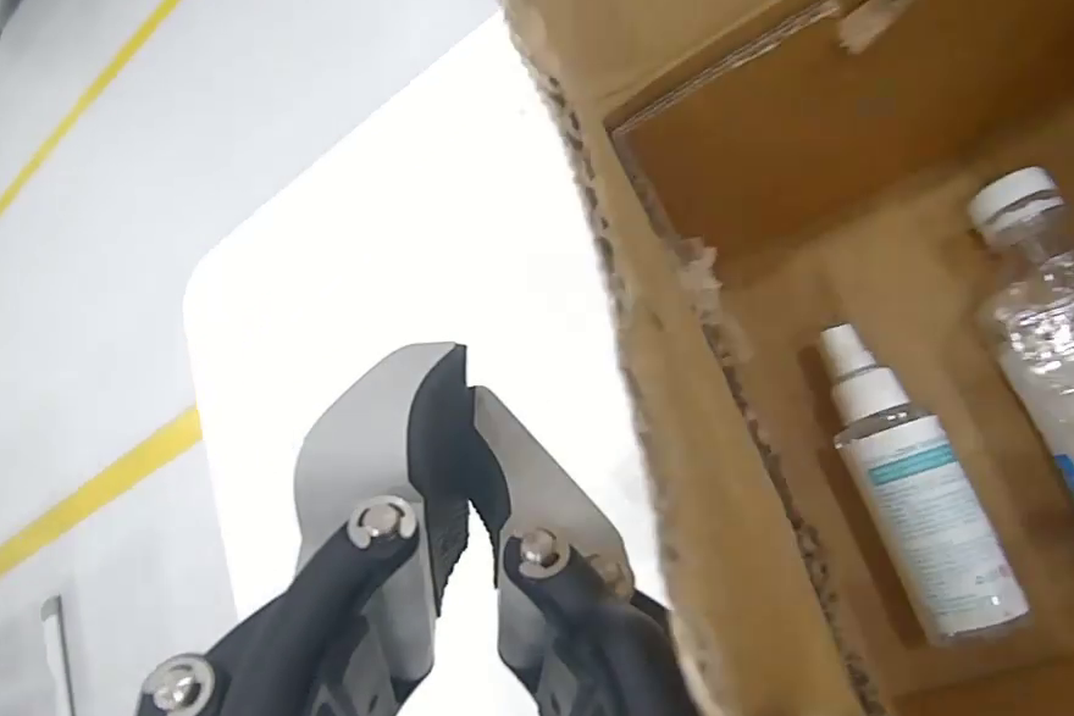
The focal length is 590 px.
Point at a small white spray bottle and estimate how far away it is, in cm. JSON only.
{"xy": [920, 504], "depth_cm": 23.2}
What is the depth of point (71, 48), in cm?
229.5
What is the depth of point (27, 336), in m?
2.029
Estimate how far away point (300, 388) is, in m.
0.470
